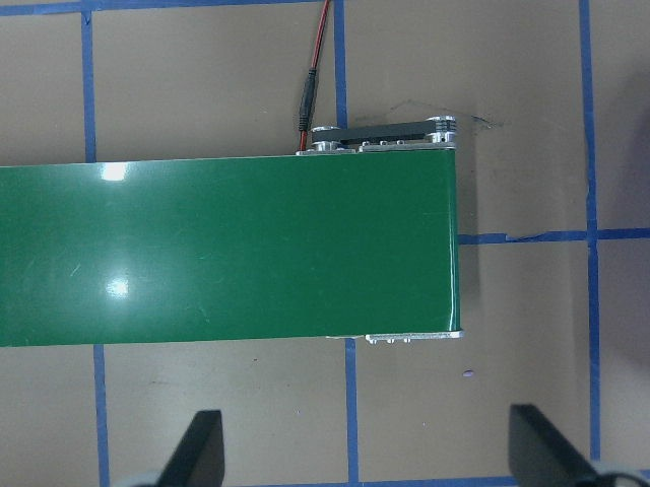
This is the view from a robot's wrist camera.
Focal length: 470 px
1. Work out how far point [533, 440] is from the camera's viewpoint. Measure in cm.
12.8 centimeters
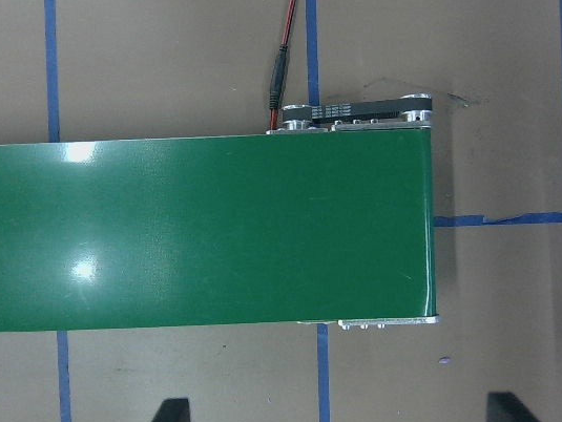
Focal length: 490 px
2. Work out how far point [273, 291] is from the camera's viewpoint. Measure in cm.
38.2 centimeters
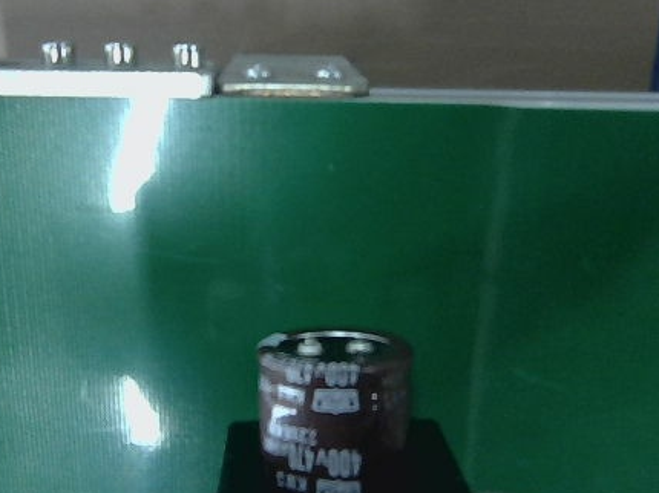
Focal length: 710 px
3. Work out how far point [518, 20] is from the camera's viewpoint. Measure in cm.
21.5 centimeters
